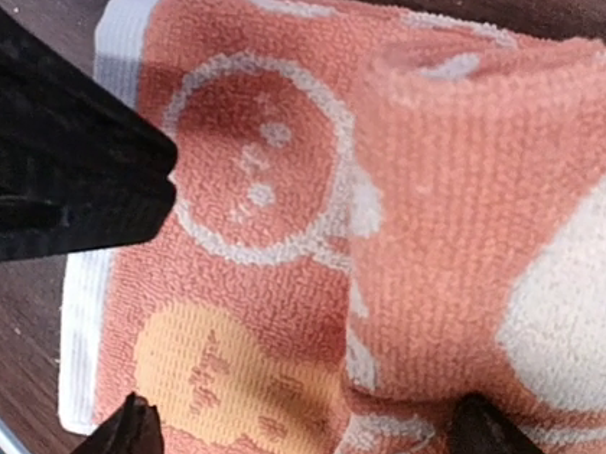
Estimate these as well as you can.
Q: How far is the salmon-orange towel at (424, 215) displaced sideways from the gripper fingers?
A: right by 0.6 inches
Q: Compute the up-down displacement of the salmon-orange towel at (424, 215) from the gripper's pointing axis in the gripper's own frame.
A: up by 2.2 inches
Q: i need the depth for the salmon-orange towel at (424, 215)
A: 2.5 inches
